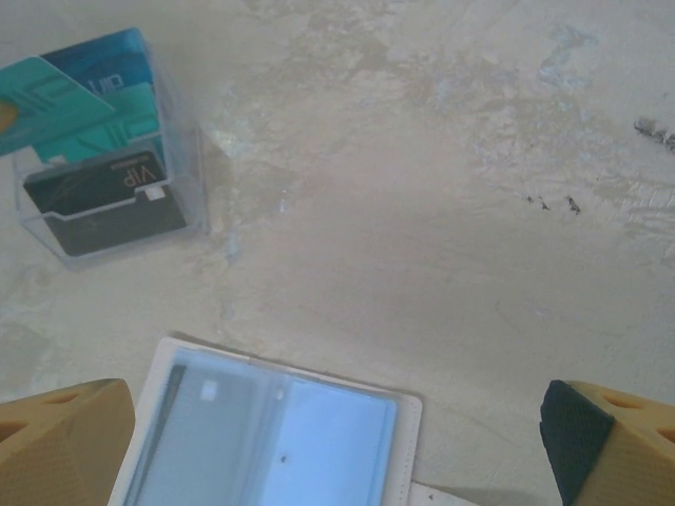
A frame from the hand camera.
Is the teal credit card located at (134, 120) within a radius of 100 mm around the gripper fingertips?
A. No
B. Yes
A. No
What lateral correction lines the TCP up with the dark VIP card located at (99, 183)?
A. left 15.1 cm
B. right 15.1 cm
A. left 15.1 cm
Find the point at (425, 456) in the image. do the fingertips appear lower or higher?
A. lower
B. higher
B. higher
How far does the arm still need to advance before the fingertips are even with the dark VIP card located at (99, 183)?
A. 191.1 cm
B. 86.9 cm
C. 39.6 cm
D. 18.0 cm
D. 18.0 cm
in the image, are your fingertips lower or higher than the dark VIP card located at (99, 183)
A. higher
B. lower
B. lower
